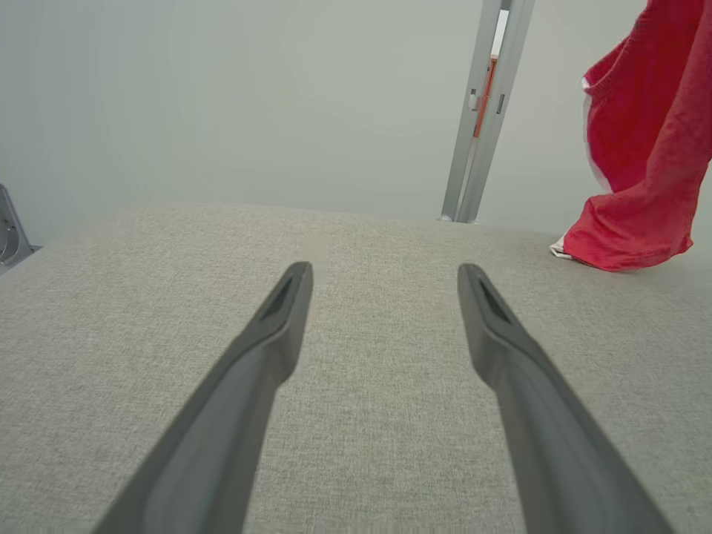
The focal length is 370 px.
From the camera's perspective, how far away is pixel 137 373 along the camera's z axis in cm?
24.3

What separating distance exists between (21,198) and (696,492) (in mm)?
1178

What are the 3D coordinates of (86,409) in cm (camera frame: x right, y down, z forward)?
(-16.1, 8.5, 22.1)

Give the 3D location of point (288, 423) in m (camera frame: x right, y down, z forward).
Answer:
(-0.040, 0.093, 0.220)

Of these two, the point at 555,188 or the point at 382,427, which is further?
the point at 555,188

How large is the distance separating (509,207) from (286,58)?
54.1 centimetres

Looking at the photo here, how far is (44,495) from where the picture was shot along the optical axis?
0.184 meters

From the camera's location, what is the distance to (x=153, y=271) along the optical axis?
1.110ft

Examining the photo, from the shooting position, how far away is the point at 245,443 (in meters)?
0.066

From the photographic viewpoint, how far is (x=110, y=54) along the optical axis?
65.5 cm

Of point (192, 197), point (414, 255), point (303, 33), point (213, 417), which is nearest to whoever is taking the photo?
point (213, 417)

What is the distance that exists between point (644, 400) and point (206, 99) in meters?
0.783

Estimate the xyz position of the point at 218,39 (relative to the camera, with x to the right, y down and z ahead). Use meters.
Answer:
(-0.245, -0.406, 0.636)

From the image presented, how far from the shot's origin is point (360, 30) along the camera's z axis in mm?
619

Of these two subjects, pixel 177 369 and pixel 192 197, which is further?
pixel 192 197

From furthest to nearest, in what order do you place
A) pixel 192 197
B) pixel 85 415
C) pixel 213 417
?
pixel 192 197 > pixel 85 415 > pixel 213 417

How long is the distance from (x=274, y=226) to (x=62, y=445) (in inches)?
10.83

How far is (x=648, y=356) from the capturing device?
0.277 meters

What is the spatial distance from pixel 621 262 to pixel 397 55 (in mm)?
505

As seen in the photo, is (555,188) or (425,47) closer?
(425,47)

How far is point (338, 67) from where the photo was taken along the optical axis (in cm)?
65.2

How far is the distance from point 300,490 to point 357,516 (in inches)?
1.25

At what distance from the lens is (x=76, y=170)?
2.563 feet
